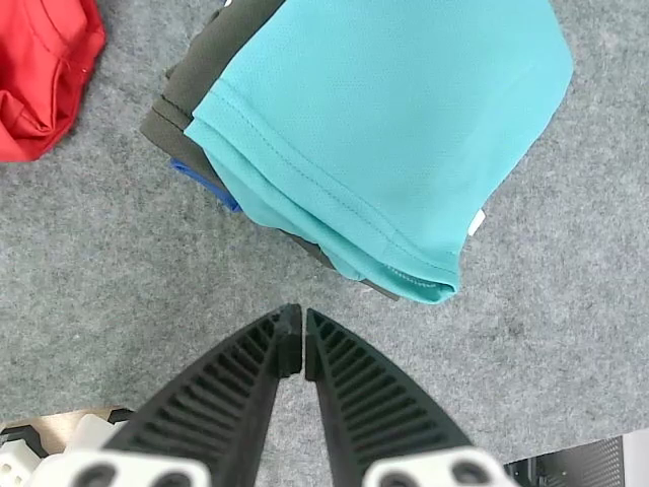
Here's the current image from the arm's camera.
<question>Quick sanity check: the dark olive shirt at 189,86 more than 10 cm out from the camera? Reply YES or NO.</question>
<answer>YES</answer>
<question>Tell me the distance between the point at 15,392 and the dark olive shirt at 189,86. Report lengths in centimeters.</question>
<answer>Approximately 19.0 cm</answer>
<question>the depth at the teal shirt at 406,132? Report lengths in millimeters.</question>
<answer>Approximately 201 mm</answer>
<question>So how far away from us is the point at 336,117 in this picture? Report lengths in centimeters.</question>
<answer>Approximately 19.4 cm</answer>
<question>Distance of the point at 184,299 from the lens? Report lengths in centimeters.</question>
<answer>Approximately 26.5 cm</answer>
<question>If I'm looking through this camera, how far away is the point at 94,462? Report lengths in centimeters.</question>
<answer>Approximately 7.2 cm</answer>
